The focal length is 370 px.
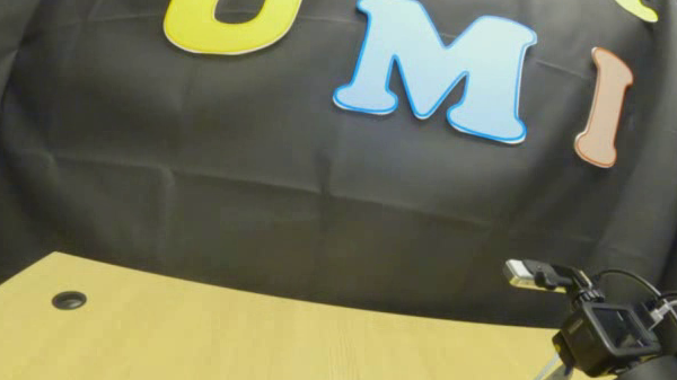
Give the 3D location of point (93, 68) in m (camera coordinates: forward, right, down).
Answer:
(0.672, -0.585, -0.371)

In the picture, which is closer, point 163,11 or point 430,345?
point 430,345

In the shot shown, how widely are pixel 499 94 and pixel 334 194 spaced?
0.441m

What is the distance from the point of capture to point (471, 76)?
2.332 feet

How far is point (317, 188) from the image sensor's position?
73.2 centimetres

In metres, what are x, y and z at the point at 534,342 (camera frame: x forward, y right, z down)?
(0.620, 0.428, 0.355)

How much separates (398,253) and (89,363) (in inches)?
24.40

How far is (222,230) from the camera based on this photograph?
72.5 centimetres

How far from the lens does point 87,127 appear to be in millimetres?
680

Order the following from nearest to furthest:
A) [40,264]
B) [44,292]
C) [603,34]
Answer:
1. [44,292]
2. [40,264]
3. [603,34]

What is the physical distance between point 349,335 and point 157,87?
0.700 meters

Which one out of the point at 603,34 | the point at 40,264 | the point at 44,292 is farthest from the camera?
the point at 603,34

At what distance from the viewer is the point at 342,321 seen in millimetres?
573

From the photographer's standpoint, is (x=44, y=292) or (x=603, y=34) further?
(x=603, y=34)

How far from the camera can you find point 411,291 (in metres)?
0.748

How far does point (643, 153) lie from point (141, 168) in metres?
1.253

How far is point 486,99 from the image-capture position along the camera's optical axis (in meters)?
0.710

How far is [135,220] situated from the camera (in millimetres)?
705

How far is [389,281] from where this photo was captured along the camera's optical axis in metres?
0.746

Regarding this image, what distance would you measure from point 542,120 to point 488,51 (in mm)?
212

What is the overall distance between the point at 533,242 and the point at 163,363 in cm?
77.3

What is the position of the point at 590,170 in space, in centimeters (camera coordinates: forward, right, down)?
(70.9, 60.2, -8.3)

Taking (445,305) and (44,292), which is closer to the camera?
(44,292)
